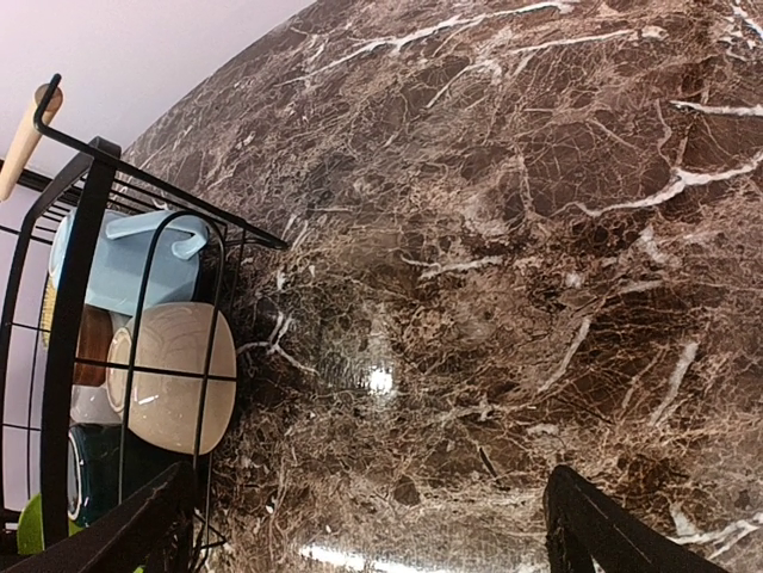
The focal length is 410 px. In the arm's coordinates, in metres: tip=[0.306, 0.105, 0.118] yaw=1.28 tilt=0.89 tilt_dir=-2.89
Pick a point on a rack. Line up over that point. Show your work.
Rack: at (97, 182)
Going straight down, the gripper lands at: (496, 447)
Gap right in the picture ≈ -0.133 m
Gap up in the picture ≈ 0.120 m
Picture right, in the arm's axes = (cos(yaw), sin(yaw)) = (cos(1.28), sin(1.28)) = (0.287, 0.958)
Picture up, in the arm's axes = (-sin(yaw), cos(yaw)) = (-0.958, 0.287)
Move = gap right * picture right + gap up * picture up = -0.133 * (0.287, 0.958) + 0.120 * (-0.958, 0.287) = (-0.153, -0.093) m
New position = tip + move = (0.306, 0.105) + (-0.153, -0.093) = (0.153, 0.012) m
Length of the move = sqrt((-0.153)^2 + (-0.093)^2) = 0.179 m
Lined up to begin with (within 0.02 m)? 0.179 >= 0.02, so no
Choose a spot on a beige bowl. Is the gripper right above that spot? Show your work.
Beige bowl: at (173, 339)
Going straight down, the gripper lands at: (496, 447)
Gap right in the picture ≈ -0.183 m
Gap up in the picture ≈ 0.061 m
Picture right, in the arm's axes = (cos(yaw), sin(yaw)) = (cos(1.28), sin(1.28)) = (0.287, 0.958)
Picture up, in the arm's axes = (-sin(yaw), cos(yaw)) = (-0.958, 0.287)
Move = gap right * picture right + gap up * picture up = -0.183 * (0.287, 0.958) + 0.061 * (-0.958, 0.287) = (-0.111, -0.158) m
New position = tip + move = (0.306, 0.105) + (-0.111, -0.158) = (0.195, -0.053) m
Length of the move = sqrt((-0.111)^2 + (-0.158)^2) = 0.193 m
Lined up (within 0.02 m)? 0.193 >= 0.02, so no
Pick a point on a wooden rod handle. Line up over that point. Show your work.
Wooden rod handle: at (28, 136)
Going straight down, the gripper lands at: (496, 447)
Gap right in the picture ≈ -0.190 m
Gap up in the picture ≈ 0.160 m
Picture right, in the arm's axes = (cos(yaw), sin(yaw)) = (cos(1.28), sin(1.28)) = (0.287, 0.958)
Picture up, in the arm's axes = (-sin(yaw), cos(yaw)) = (-0.958, 0.287)
Move = gap right * picture right + gap up * picture up = -0.190 * (0.287, 0.958) + 0.160 * (-0.958, 0.287) = (-0.208, -0.136) m
New position = tip + move = (0.306, 0.105) + (-0.208, -0.136) = (0.098, -0.031) m
Length of the move = sqrt((-0.208)^2 + (-0.136)^2) = 0.249 m
Lined up to begin with (within 0.02 m)? 0.249 >= 0.02, so no
